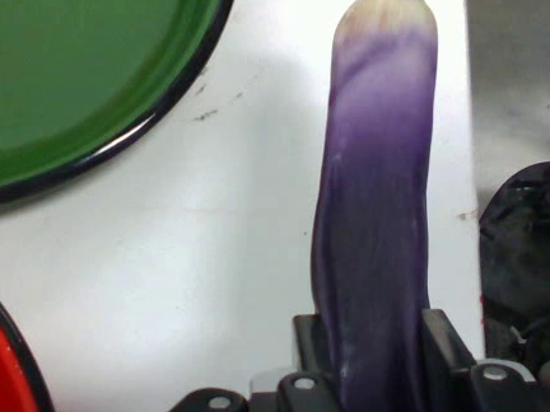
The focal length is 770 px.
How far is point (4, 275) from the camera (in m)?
0.266
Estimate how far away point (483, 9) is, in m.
1.010
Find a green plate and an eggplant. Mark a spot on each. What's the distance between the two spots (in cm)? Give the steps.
Green plate: pixel (47, 64), depth ≈ 28.8 cm
Eggplant: pixel (369, 239), depth ≈ 18.7 cm
Offset in the image plane ≈ 12.5 cm
Depth offset = 28.8 - 18.7 = 10.1 cm
Distance = √(offset in the image plane² + depth offset²) = √(12.5² + 10.1²) = 16.1 cm
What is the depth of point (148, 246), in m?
0.272
